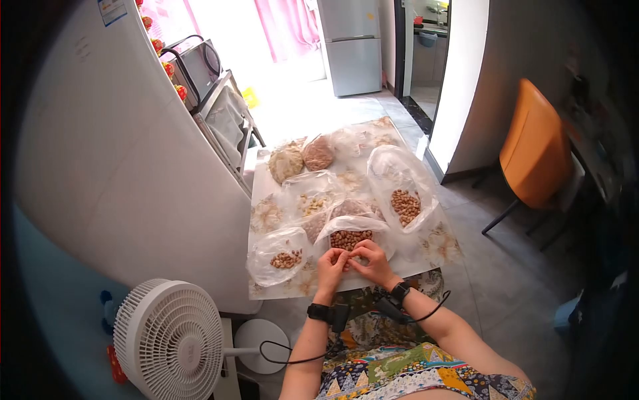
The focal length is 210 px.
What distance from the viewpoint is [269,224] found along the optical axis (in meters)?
0.619

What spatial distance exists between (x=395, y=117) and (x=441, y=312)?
163.8 cm

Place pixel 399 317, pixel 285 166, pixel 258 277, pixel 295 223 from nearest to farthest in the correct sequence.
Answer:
1. pixel 399 317
2. pixel 258 277
3. pixel 295 223
4. pixel 285 166

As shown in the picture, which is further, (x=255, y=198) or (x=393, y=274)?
(x=255, y=198)

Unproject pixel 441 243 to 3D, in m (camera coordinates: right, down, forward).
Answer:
(0.332, 0.126, 0.507)

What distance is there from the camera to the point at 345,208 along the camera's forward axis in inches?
22.45

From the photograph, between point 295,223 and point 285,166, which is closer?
point 295,223

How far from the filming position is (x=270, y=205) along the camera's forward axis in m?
0.669

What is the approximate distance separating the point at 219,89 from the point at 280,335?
50.08 inches

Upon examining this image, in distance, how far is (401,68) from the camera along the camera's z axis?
1.554 meters

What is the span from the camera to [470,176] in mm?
1162

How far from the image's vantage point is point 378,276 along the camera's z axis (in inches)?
17.44

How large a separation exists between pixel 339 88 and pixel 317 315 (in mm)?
1955

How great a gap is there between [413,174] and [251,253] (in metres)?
0.535

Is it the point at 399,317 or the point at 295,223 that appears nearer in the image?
the point at 399,317

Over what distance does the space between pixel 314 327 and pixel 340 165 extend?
1.706ft

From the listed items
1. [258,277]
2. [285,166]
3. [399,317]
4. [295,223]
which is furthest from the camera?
[285,166]

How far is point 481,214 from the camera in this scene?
108.9 centimetres

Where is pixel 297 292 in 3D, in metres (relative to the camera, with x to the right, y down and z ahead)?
(-0.073, 0.246, 0.495)

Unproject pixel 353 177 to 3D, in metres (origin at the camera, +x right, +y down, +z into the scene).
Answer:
(0.093, -0.071, 0.668)

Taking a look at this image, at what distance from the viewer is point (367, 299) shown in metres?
0.568

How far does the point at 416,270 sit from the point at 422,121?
1.552m

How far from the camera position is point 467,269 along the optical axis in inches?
36.46
